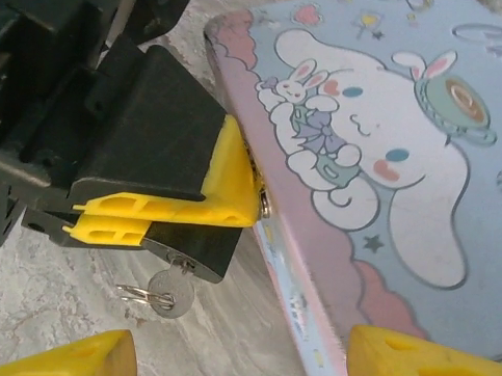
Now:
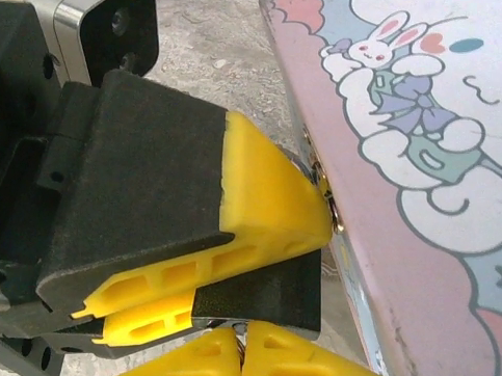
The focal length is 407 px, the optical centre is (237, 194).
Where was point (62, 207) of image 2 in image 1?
moved
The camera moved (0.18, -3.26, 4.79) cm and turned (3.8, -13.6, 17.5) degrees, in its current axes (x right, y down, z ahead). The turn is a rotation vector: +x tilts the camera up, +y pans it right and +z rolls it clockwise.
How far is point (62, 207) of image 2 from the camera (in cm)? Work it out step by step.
Same point in image 1: it moved, so can't triangulate
Depth ≈ 8.2 cm
